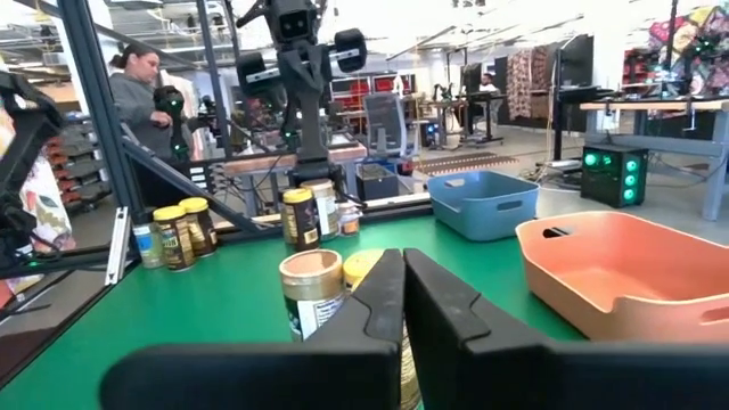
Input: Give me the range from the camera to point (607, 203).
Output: Around 3.10 m
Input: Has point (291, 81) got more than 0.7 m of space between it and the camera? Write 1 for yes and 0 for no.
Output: 0
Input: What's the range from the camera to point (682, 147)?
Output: Around 2.67 m
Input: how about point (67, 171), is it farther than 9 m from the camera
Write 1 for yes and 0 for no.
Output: 0
